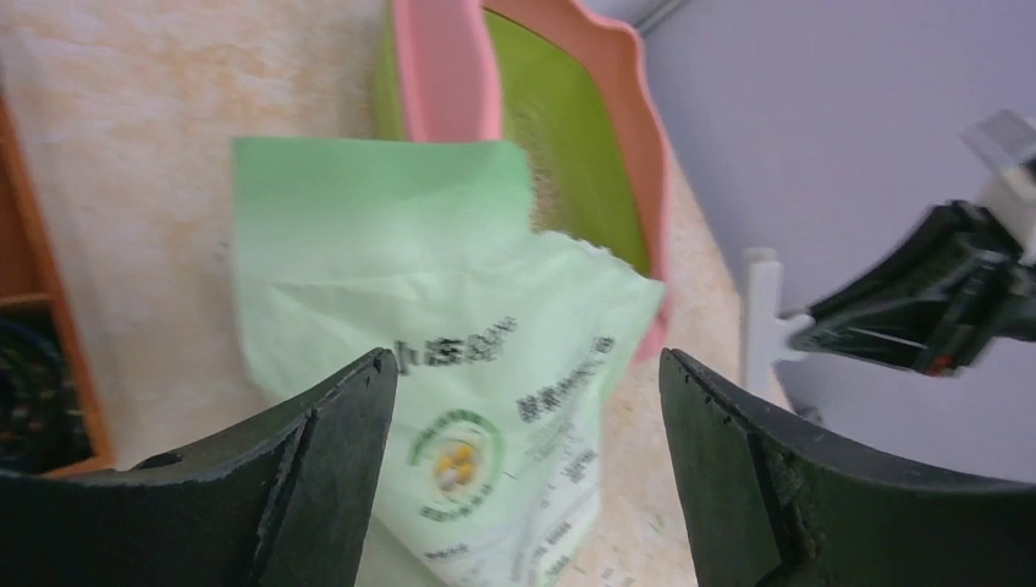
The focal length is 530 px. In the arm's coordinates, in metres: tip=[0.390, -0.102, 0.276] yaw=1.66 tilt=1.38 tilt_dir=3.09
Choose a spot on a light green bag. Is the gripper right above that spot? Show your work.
Light green bag: at (393, 257)
Going straight down, the gripper lands at: (411, 414)
Error right in the picture ≈ -0.027 m
Error up in the picture ≈ 0.046 m
Picture right, in the arm's axes = (cos(yaw), sin(yaw)) = (cos(1.66), sin(1.66)) = (-0.089, 0.996)
Picture up, in the arm's axes = (-sin(yaw), cos(yaw)) = (-0.996, -0.089)
Move = error right · picture right + error up · picture up = -0.027 · (-0.089, 0.996) + 0.046 · (-0.996, -0.089) = (-0.043, -0.031) m
Target = tip + move = (0.390, -0.102) + (-0.043, -0.031) = (0.347, -0.133) m
Length of the move = √((-0.043)² + (-0.031)²) = 0.053 m
Lined up (within 0.02 m)? 0.053 ≥ 0.02, so no
